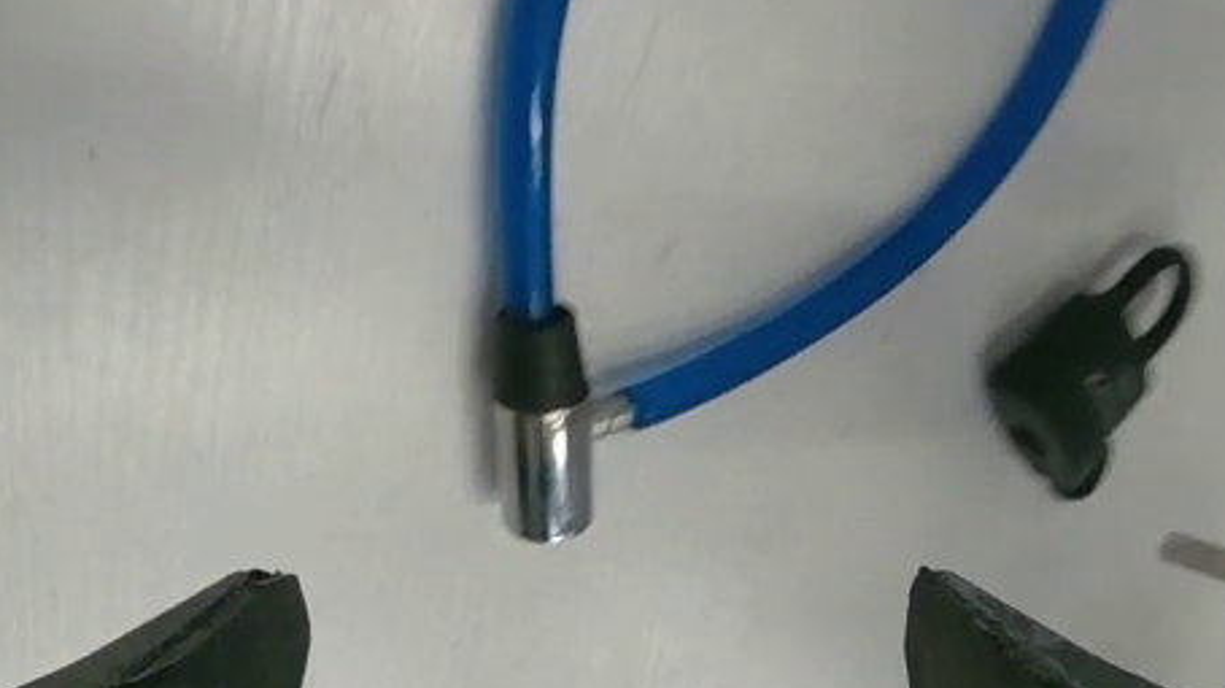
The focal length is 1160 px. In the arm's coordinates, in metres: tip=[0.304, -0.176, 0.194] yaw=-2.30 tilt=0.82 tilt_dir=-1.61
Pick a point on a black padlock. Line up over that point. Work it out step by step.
Black padlock: at (1086, 362)
Going straight down, the gripper lands at: (223, 320)
Gap right in the image ≈ 0.261 m
Gap up in the image ≈ -0.050 m
Image right, in the arm's axes = (cos(yaw), sin(yaw)) = (cos(-2.30), sin(-2.30)) = (-0.666, -0.746)
Image up, in the arm's axes = (-sin(yaw), cos(yaw)) = (0.746, -0.666)
Move = gap right × image right + gap up × image up = 0.261 × (-0.666, -0.746) + (-0.050) × (0.746, -0.666) = (-0.211, -0.161) m
Target = tip + move = (0.304, -0.176) + (-0.211, -0.161) = (0.093, -0.337) m
Distance to move = √((-0.211)² + (-0.161)²) = 0.265 m
Lined up to begin with (within 0.02 m)? 0.265 ≥ 0.02, so no
